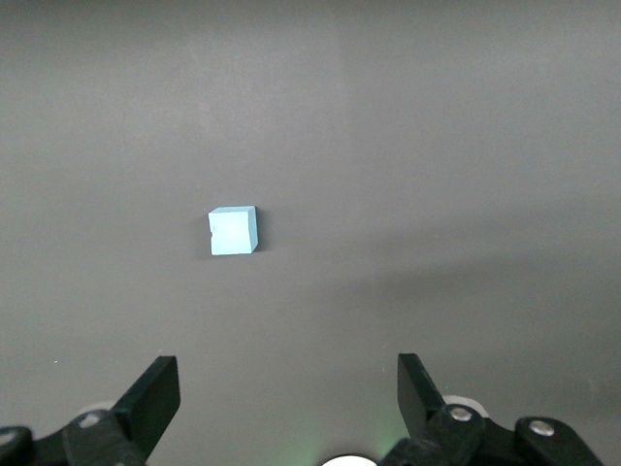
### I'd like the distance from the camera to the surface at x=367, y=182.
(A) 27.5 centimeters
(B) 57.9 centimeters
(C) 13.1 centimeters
(B) 57.9 centimeters

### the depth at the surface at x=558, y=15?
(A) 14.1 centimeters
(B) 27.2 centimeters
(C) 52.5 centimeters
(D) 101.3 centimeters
(C) 52.5 centimeters

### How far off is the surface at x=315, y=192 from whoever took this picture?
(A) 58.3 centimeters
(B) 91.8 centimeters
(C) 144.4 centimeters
(A) 58.3 centimeters

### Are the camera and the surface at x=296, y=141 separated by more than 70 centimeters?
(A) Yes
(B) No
(B) No

